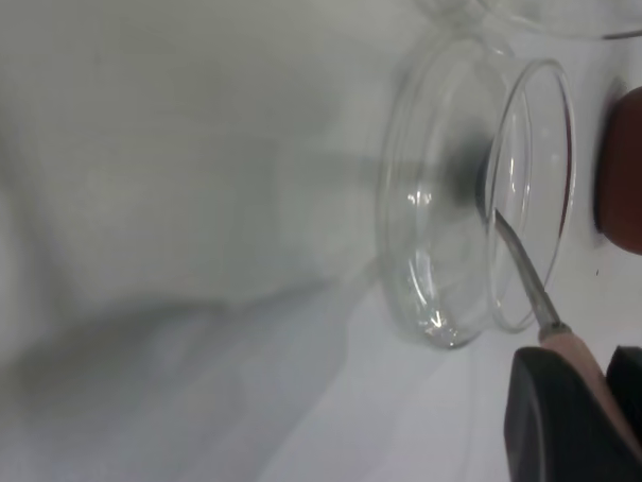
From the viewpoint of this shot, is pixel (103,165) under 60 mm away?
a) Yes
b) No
b

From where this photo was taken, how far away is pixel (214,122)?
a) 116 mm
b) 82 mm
a

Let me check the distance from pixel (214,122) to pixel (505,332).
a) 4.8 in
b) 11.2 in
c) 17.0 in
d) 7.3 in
d

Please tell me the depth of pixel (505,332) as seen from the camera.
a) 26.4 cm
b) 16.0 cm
a

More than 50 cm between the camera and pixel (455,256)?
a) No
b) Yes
a

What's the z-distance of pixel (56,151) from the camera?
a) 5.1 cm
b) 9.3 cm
b

